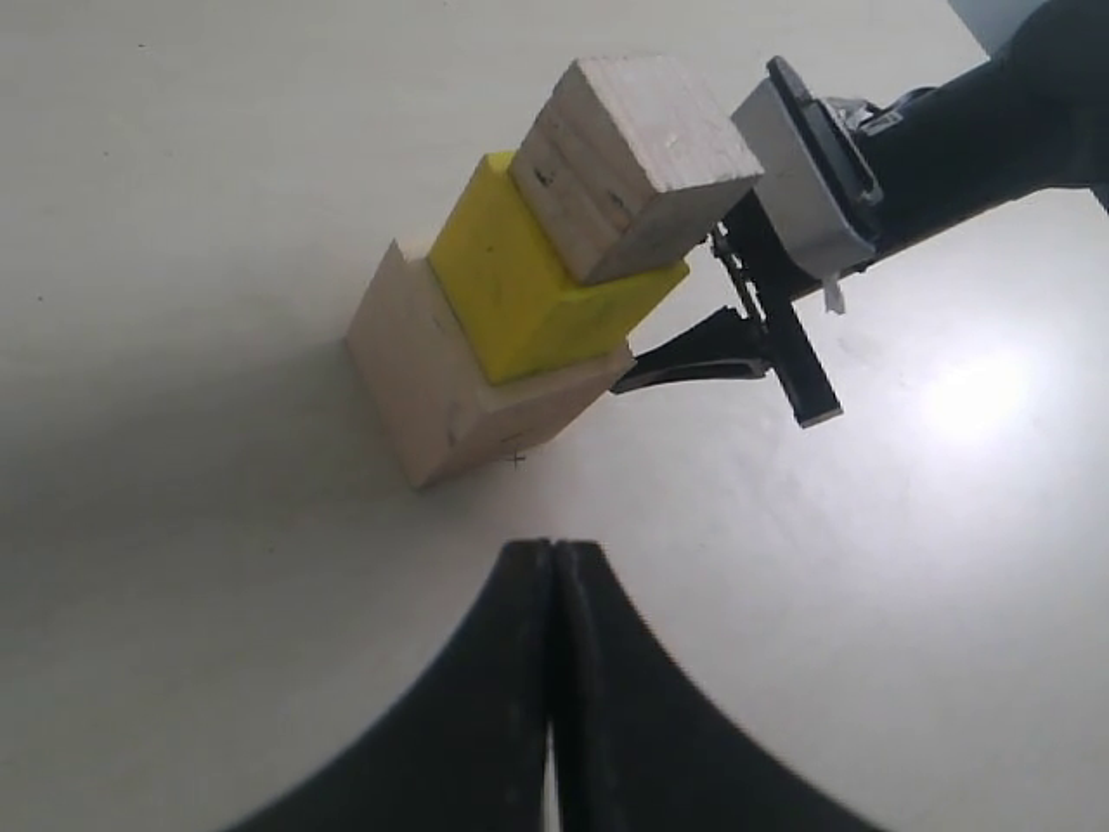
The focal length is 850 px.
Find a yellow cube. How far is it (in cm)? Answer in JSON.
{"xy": [525, 312], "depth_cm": 28.7}
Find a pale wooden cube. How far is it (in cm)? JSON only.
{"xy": [633, 163], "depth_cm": 24.4}
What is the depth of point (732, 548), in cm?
43.4
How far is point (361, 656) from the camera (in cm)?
33.1
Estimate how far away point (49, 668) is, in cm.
28.5
